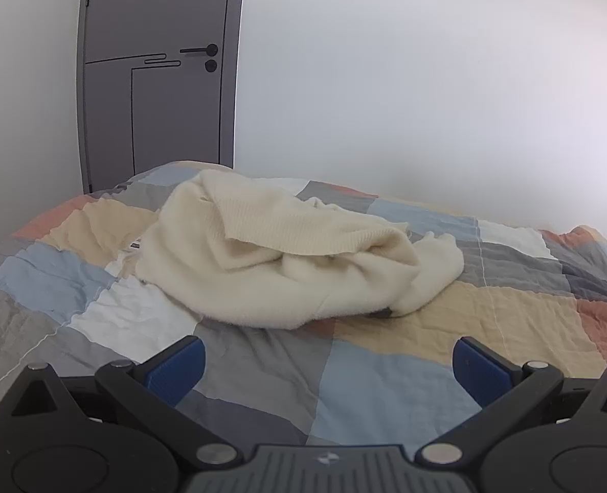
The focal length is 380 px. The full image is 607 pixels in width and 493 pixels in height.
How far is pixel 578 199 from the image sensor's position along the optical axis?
1.262 m

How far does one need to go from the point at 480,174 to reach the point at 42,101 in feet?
6.250

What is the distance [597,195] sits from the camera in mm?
1232

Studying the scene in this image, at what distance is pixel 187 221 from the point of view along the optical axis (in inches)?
22.62

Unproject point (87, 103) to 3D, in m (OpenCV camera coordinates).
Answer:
(-1.064, -0.702, 1.605)

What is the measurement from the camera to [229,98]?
145.5cm

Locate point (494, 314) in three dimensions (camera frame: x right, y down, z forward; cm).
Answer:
(27.9, 10.0, 51.7)

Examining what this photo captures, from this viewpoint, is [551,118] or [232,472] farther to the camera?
[551,118]

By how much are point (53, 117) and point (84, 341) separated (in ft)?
5.154

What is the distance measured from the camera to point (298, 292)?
478 millimetres

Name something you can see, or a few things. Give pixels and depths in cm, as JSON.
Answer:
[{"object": "grey door", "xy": [156, 68], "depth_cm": 146.8}, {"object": "cream knitted sweater", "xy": [279, 262], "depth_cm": 52.3}]

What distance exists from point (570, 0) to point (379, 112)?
2.972 ft

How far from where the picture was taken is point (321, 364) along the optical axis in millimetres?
430

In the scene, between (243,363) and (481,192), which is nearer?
(243,363)

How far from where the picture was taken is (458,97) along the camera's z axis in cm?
125.0

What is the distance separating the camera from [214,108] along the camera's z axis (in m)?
1.485

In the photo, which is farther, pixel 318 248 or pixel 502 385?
pixel 318 248

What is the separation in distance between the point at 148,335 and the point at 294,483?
0.464 metres
